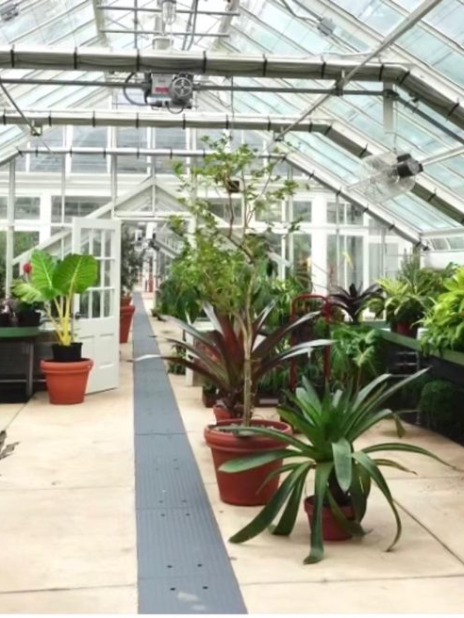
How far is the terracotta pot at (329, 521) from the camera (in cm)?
376.4
